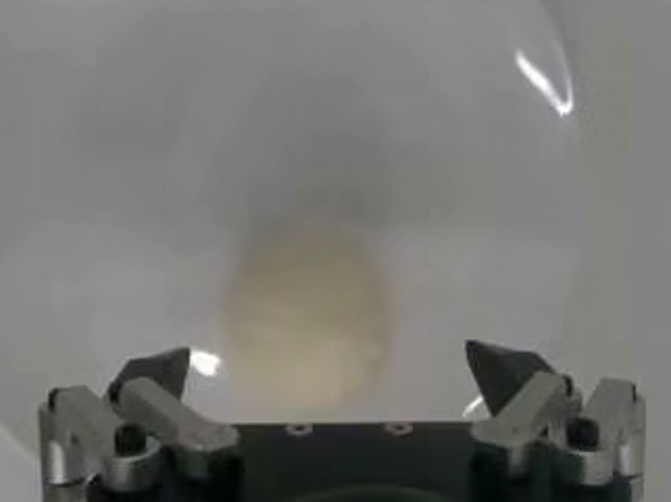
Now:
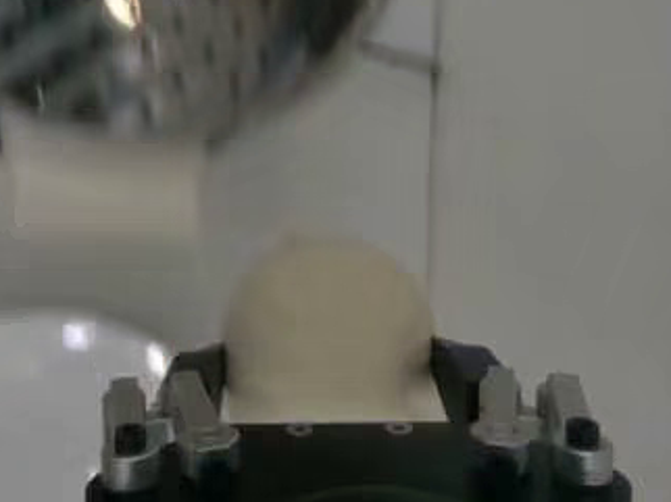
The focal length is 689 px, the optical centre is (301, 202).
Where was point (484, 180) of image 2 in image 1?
out of view
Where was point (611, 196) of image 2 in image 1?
out of view
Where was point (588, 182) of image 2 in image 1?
out of view
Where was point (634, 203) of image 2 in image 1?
out of view
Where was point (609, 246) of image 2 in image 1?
out of view
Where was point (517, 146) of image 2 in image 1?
out of view
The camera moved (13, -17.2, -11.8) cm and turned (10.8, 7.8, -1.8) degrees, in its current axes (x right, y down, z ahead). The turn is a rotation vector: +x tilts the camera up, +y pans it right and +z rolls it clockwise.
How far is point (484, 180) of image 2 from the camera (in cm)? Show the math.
Match in image 1: out of view, so can't triangulate
Depth ≈ 60.7 cm
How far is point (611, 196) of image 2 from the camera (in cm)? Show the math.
Match in image 1: out of view, so can't triangulate
Depth ≈ 62.2 cm
